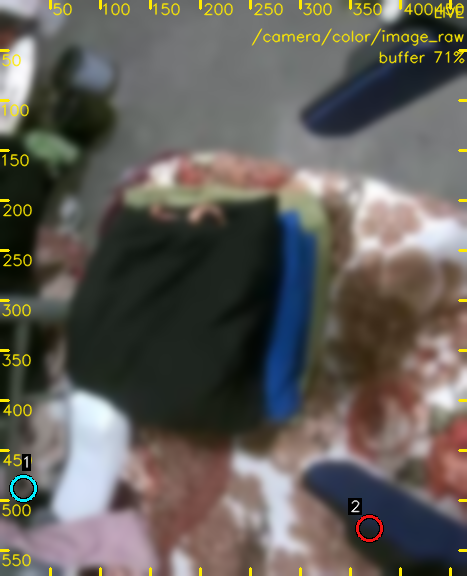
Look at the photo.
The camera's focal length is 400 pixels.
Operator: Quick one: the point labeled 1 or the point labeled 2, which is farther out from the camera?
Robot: the point labeled 1
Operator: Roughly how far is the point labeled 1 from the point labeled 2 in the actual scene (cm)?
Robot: 104.6 cm
